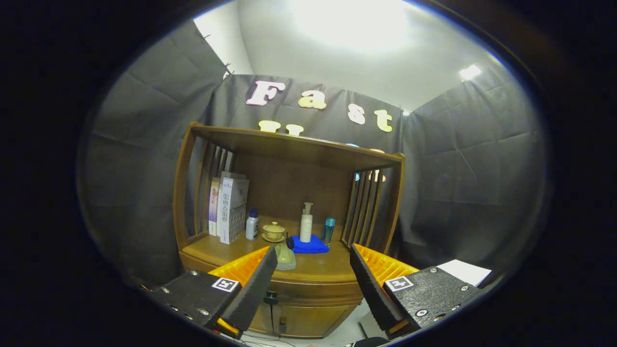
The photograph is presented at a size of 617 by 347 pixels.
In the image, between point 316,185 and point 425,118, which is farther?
point 425,118

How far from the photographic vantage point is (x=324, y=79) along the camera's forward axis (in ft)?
5.662

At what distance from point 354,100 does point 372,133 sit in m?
0.429

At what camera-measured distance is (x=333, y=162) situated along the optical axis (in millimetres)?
549

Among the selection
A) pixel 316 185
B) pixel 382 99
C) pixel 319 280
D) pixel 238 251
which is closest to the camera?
pixel 319 280

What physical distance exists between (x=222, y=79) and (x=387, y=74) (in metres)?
1.941

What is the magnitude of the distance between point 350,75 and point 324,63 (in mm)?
442

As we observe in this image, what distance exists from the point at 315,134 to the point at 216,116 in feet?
2.638

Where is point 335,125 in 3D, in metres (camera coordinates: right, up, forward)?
(0.187, 0.504, 1.201)

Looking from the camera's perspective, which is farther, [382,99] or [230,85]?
[382,99]

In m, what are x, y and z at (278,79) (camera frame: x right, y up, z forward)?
(-0.320, 1.073, 1.167)

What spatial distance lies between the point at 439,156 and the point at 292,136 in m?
1.052

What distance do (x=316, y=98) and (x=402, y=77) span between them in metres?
1.321

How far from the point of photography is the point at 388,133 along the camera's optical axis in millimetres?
1309

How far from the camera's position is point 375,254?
0.377 feet

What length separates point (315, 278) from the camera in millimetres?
332

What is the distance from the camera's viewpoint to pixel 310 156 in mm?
505

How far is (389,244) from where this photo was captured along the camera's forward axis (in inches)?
13.12

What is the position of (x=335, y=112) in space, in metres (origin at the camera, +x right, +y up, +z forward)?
(0.193, 0.662, 1.222)

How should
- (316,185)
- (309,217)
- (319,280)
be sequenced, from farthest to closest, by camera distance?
(316,185), (309,217), (319,280)

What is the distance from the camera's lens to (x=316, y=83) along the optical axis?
1248 millimetres

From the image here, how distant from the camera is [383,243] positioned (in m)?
0.347

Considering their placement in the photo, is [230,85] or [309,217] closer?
[309,217]
